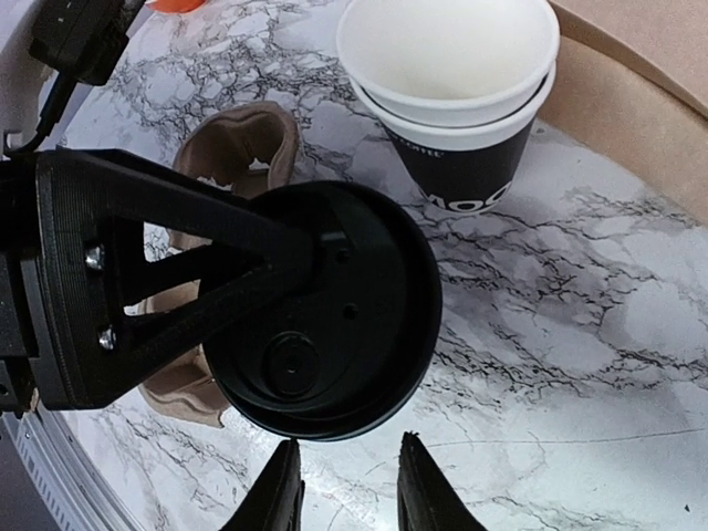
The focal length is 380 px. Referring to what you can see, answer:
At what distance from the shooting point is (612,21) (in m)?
0.13

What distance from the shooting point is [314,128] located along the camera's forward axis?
0.28 meters

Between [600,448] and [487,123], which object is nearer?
[487,123]

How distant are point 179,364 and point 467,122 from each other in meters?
0.24

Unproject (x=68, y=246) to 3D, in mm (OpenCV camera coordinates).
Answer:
(-62, -4, 71)

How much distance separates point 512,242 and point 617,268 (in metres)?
0.07

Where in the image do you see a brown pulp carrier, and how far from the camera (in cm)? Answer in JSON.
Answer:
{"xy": [238, 145], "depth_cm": 27.1}

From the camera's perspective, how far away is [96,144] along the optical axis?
1.305 ft

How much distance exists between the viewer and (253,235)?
0.10 metres

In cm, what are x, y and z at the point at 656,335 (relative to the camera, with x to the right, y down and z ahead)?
(18.4, 4.3, 17.0)

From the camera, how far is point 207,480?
9.08 inches

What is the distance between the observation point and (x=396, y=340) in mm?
107

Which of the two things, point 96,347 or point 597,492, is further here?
point 597,492

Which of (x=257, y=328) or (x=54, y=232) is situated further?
(x=257, y=328)

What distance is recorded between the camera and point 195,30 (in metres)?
0.40

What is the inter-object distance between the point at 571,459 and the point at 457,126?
0.19 meters

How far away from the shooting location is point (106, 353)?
0.08m

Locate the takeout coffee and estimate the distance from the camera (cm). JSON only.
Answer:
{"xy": [322, 311], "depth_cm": 11.5}
